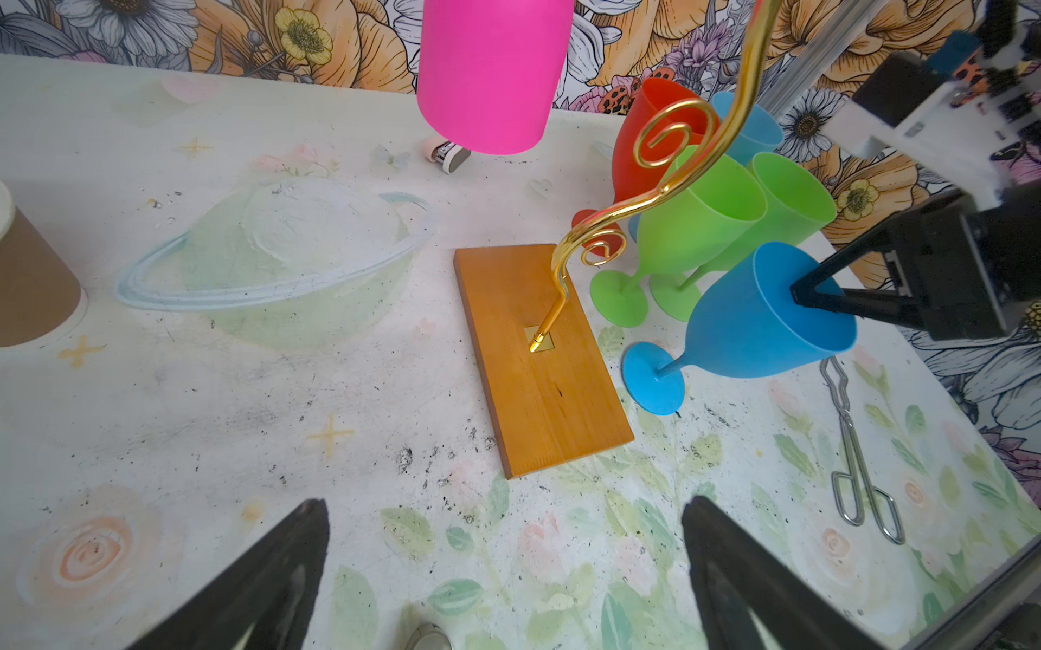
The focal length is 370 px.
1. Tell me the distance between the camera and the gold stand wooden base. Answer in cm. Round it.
about 32 cm
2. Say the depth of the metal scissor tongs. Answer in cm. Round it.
about 41 cm
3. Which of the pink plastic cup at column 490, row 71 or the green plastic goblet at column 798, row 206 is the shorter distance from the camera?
the pink plastic cup
